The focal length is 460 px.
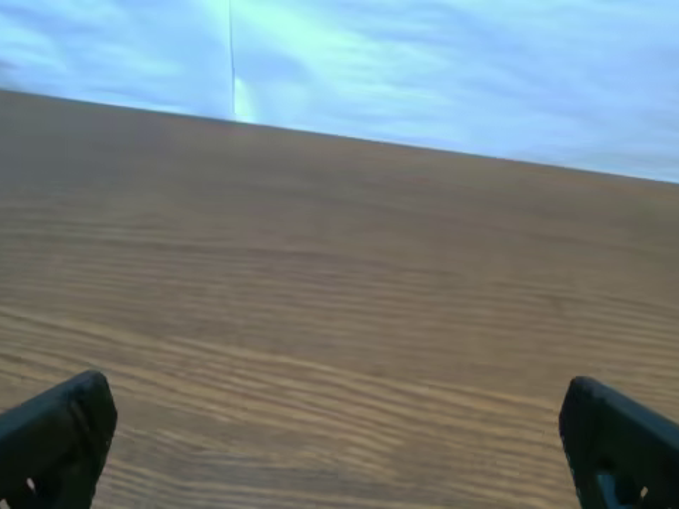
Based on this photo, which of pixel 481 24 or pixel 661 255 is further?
pixel 481 24

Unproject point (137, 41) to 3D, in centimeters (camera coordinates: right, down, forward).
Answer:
(-26.0, -27.4, 59.4)

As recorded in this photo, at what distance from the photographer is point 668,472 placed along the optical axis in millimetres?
68

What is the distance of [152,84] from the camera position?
0.624 metres

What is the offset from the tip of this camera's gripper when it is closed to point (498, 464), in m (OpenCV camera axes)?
(0.093, 0.091, 0.168)

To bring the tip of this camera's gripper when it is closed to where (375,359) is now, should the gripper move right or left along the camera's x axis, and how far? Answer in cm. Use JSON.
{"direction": "right", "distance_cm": 2.6}

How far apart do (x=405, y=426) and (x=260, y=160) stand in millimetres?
370

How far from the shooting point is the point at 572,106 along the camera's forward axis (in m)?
0.558

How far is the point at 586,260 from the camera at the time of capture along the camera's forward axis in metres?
0.442

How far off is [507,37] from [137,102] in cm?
48.7

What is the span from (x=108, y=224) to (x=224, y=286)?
0.468ft

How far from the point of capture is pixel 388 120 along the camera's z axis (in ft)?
1.976

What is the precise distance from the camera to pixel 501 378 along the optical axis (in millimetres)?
320

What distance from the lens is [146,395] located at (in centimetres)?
28.3

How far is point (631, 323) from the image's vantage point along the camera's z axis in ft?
1.232

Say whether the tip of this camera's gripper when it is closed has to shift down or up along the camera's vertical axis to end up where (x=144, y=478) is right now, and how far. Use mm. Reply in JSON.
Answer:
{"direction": "down", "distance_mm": 87}

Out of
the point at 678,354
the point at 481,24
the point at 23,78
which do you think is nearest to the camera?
the point at 678,354

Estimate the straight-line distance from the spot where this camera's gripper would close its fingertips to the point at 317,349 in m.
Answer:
0.231

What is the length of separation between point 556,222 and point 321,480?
1.233ft

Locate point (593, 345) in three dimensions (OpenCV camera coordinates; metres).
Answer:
(0.193, 0.069, 0.351)

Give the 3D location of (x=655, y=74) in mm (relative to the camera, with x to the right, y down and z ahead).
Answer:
(357, -204, 524)

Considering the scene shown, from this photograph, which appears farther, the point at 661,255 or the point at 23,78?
the point at 23,78

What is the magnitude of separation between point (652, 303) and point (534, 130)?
0.270 m

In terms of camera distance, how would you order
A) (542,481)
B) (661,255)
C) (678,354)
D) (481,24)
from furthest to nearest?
1. (481,24)
2. (661,255)
3. (678,354)
4. (542,481)

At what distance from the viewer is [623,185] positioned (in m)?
0.577

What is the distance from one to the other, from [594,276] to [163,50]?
0.567 meters
